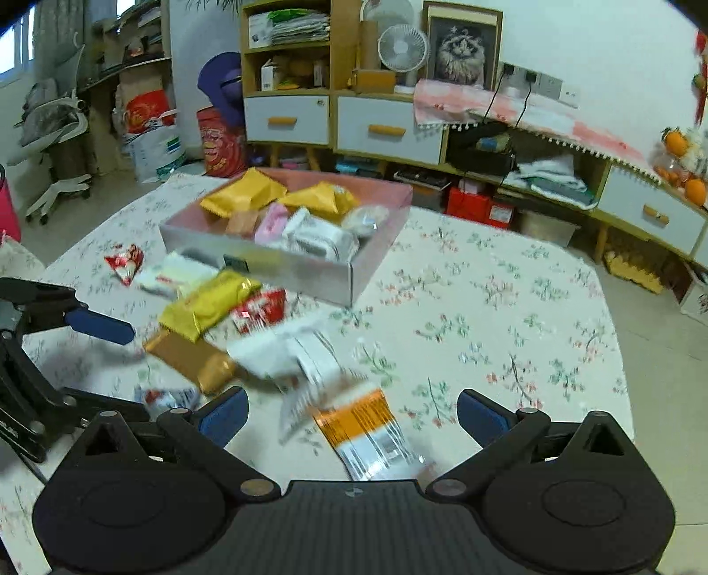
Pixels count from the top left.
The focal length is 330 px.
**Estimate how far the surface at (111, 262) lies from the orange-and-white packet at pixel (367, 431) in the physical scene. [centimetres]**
35.1

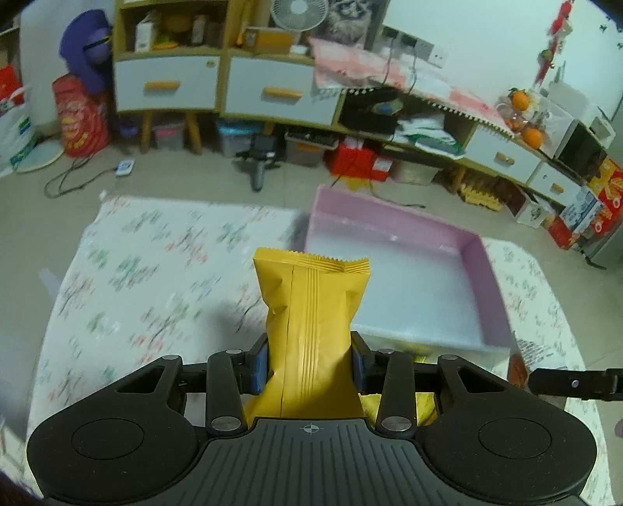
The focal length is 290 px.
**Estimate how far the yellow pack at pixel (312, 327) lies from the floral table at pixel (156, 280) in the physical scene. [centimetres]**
22.1

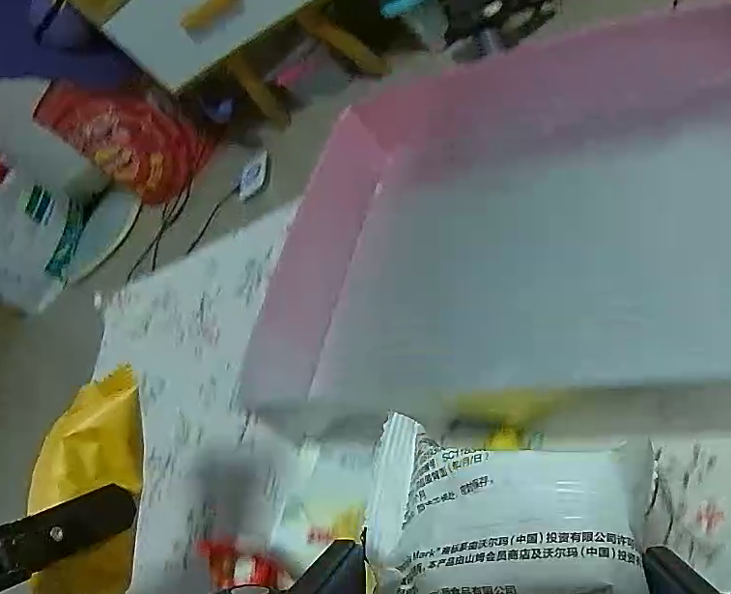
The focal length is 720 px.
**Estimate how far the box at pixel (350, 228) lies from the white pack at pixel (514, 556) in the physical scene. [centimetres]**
31.3

